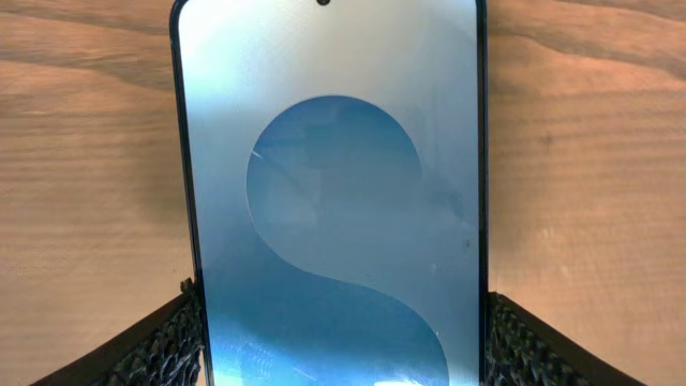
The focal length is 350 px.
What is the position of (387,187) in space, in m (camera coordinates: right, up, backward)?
(0.010, 0.002, -0.087)

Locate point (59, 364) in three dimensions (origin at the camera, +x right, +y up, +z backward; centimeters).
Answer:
(-11.1, -6.6, -13.3)

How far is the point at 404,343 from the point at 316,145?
0.185 ft

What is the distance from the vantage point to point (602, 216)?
0.14 metres

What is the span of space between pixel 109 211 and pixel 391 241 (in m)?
0.10

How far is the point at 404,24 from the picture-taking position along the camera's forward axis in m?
0.08

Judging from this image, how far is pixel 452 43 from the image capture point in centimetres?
8.2

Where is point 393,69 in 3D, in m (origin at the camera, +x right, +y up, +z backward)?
(0.011, 0.030, -0.083)

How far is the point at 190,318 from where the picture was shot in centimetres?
8.5

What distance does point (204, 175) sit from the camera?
8.6cm

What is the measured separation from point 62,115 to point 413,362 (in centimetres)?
14.0

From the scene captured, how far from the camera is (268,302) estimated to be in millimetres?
90

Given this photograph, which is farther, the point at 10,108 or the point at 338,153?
the point at 10,108

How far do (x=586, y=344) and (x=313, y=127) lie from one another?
147 millimetres

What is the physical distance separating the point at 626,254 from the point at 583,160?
0.04m

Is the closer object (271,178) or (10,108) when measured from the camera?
(271,178)

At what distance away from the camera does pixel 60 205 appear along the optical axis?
124mm

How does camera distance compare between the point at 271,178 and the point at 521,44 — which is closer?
the point at 271,178

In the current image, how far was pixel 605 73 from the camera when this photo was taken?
0.13m

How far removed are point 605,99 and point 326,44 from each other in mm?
113

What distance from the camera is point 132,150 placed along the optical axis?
0.12 m
